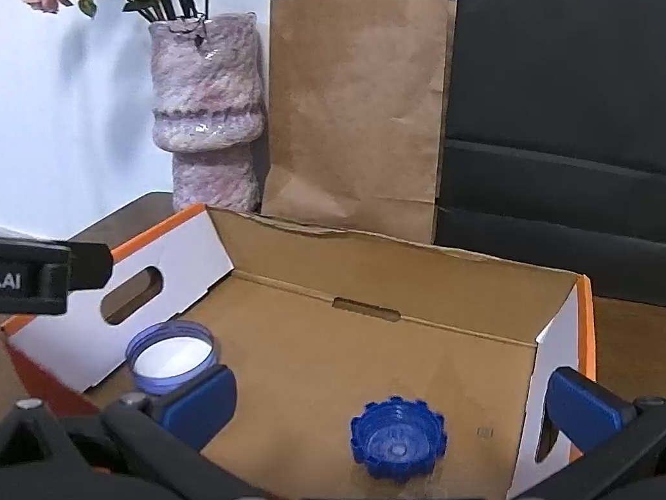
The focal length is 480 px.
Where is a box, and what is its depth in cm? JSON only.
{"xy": [322, 322], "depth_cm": 37.7}
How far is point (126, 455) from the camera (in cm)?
7.1
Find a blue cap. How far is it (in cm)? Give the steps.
Pixel: (397, 438)
Edges: (351, 438), (447, 438)
Size in the image = 447 − 351 = 96 px
True size ≈ 5.3 cm
Depth = focal length × true size ÷ size in the image = 480 × 5.3 ÷ 96 = 26.5 cm
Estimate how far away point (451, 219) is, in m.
0.446
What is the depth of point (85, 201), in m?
0.725
